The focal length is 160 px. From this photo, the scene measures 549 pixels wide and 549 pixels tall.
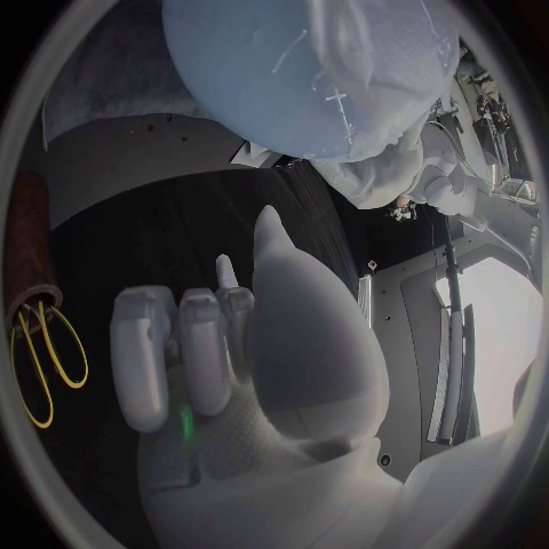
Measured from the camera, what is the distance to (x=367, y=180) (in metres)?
0.16

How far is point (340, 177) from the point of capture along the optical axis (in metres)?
0.15

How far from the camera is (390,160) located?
0.14 meters

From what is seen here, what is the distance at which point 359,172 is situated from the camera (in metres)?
0.16

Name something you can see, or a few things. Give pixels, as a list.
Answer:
- balloon (310, 80)
